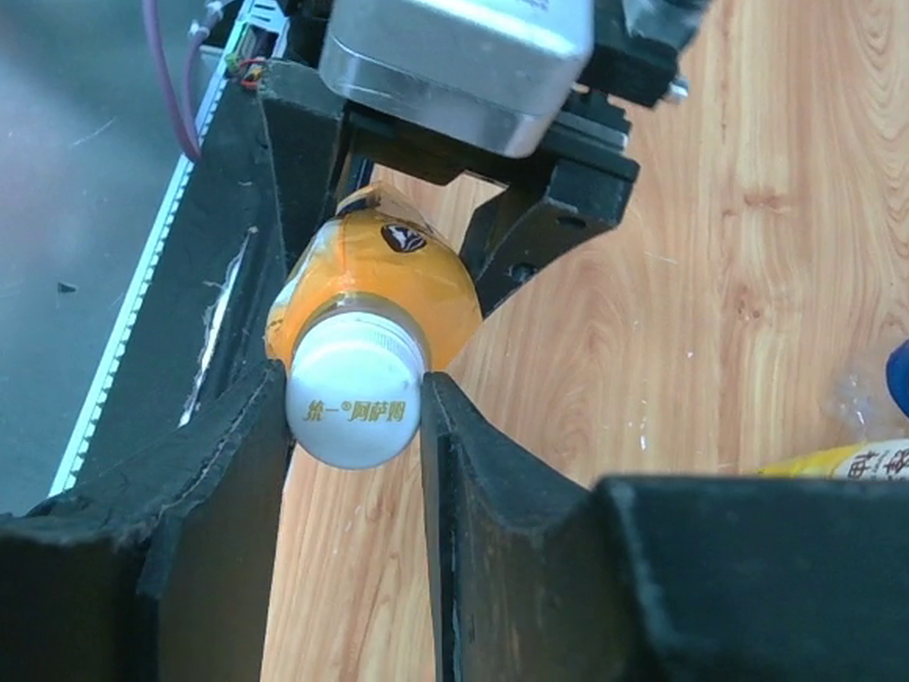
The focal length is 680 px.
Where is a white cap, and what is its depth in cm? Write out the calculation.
Pixel: (356, 367)
Edges: (347, 468), (362, 312)
Size in pixels = sqrt((362 - 347)**2 + (468 - 312)**2) = 157 px
Physical size ~ 3.5 cm
Depth = focal length * physical size / size in pixels = 680 * 3.5 / 157 = 15.2 cm
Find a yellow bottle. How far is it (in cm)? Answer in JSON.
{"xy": [375, 309], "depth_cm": 15.6}
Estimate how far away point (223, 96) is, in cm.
50.8
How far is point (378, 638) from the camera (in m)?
0.377
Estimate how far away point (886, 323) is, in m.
0.453
